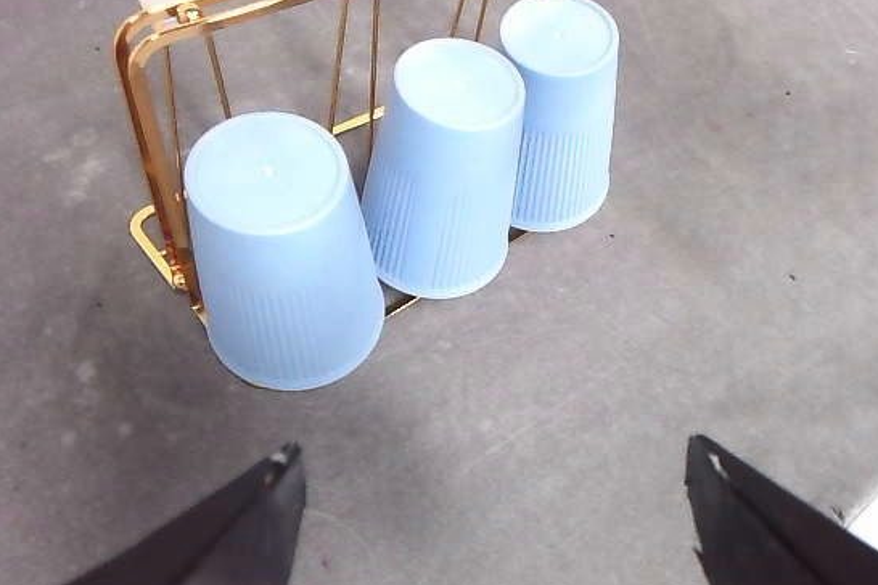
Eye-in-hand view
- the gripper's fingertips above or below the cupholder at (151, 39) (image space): Below.
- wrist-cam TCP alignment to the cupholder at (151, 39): Left by 121 mm, up by 62 mm.
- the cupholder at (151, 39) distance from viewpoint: 254 mm.
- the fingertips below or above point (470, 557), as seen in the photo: Above.
